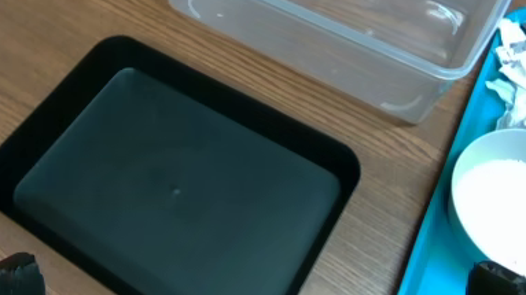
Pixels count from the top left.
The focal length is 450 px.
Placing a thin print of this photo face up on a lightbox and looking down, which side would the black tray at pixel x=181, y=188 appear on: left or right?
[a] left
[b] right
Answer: [a]
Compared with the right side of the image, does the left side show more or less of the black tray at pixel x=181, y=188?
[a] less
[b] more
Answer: [b]
